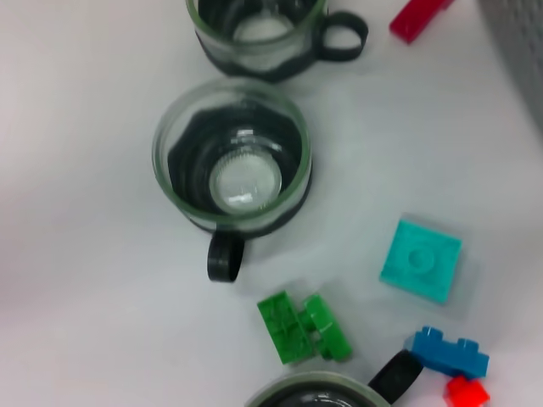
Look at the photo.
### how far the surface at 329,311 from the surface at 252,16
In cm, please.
18

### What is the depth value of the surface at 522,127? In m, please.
0.28

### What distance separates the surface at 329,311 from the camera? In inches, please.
10

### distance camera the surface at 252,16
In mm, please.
314

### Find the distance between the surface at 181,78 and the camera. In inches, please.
12

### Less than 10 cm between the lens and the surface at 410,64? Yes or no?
No.

